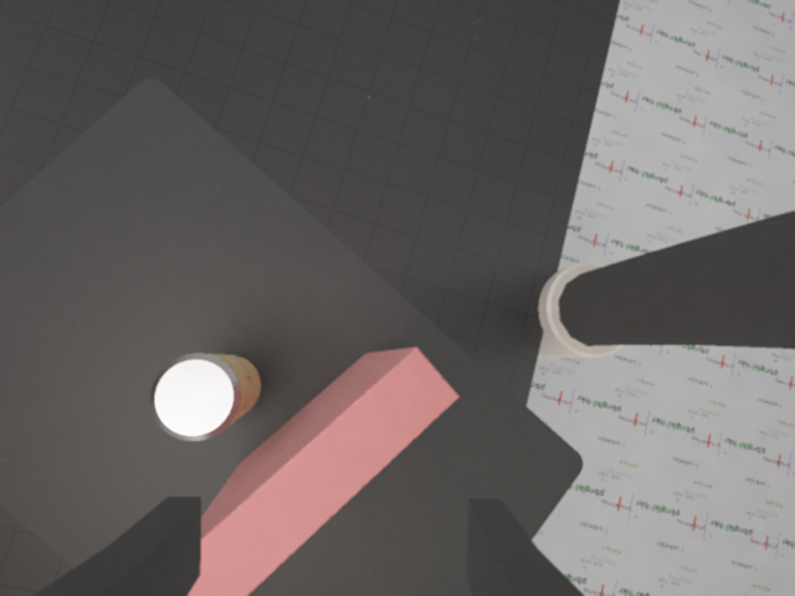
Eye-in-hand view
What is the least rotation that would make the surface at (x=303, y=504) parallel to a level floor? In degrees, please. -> 0°
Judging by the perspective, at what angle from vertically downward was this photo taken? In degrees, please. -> 11°
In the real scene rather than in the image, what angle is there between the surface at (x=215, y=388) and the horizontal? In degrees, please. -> 0°
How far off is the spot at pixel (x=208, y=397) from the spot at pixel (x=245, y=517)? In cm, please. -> 11.7cm
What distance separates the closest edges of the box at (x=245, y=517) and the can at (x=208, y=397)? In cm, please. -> 2.9cm
